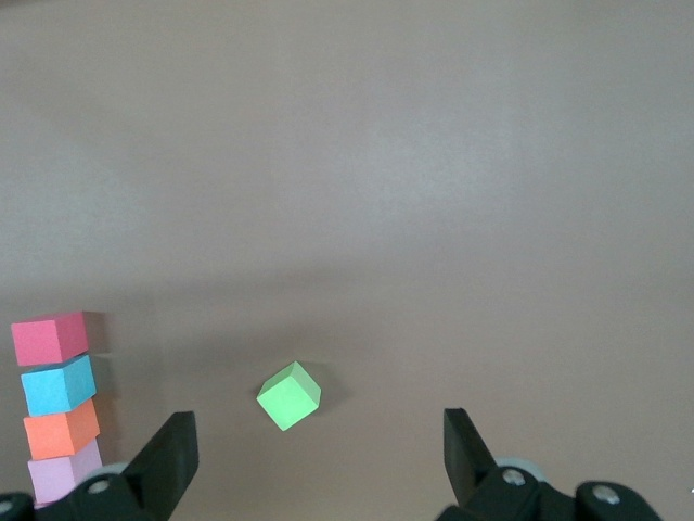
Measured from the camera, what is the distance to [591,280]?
596mm

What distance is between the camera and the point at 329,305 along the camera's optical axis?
60.7cm

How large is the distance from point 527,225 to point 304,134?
33.8 centimetres

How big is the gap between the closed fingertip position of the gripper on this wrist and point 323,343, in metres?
0.46

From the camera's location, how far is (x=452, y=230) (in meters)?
0.59

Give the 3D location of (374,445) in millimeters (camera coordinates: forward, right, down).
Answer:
(630, 38, 276)

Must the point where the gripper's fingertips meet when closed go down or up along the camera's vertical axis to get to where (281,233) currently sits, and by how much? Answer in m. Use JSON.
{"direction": "up", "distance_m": 0.100}

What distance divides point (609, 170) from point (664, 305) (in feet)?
0.69

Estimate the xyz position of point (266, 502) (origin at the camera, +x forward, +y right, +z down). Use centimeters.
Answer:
(64.3, -12.9, 37.0)

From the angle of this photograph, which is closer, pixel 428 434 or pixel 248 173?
pixel 248 173

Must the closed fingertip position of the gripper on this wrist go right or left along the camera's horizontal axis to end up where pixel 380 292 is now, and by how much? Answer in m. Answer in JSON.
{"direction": "right", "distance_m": 0.054}

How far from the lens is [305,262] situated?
60.0 cm

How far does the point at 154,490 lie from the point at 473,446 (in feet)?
0.30

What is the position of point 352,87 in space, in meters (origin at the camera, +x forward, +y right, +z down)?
(0.573, 0.004, -0.239)

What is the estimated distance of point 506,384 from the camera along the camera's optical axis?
0.62m

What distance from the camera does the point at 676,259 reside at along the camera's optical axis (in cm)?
59.0

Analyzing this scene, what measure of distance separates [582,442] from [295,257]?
0.51m

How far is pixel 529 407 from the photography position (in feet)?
2.03

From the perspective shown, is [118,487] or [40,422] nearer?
[118,487]

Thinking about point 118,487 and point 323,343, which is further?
point 323,343

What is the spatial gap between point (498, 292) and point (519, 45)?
0.34 m

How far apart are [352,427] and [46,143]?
0.60 m

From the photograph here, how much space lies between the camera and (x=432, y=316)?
1.990ft

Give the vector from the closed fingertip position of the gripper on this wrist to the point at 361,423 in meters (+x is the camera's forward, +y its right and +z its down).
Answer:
(0.463, 0.029, 0.182)

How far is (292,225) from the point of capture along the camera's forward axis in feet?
1.95
